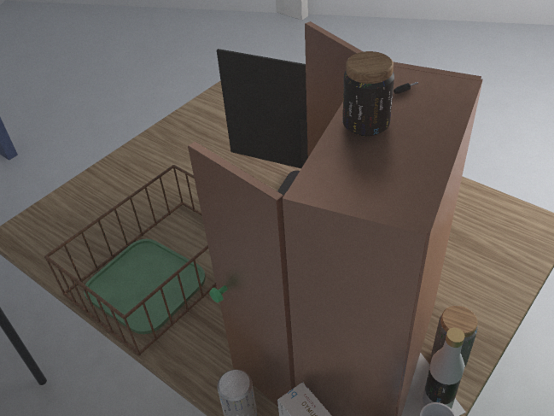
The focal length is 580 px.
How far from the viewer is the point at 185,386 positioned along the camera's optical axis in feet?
4.016

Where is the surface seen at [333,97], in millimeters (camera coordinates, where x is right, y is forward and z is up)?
(108, 1116, 212)

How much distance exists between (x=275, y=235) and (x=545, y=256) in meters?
0.921

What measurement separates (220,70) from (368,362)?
85.2cm

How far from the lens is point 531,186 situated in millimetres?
2519

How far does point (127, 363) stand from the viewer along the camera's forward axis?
1.995m

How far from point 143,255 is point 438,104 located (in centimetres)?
90.2

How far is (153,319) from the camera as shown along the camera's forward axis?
53.23 inches

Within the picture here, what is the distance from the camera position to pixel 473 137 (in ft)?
9.153

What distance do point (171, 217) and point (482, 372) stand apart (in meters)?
0.881

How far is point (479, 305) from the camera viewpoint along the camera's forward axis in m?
1.330

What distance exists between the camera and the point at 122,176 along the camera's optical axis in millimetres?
1742

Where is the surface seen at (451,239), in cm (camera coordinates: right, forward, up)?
(44.6, 148.2, -8.1)

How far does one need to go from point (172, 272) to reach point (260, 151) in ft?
1.336

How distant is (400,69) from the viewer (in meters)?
0.951

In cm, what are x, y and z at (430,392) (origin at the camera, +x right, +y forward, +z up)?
(29.6, 111.2, -35.5)

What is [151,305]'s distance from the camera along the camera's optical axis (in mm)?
1381
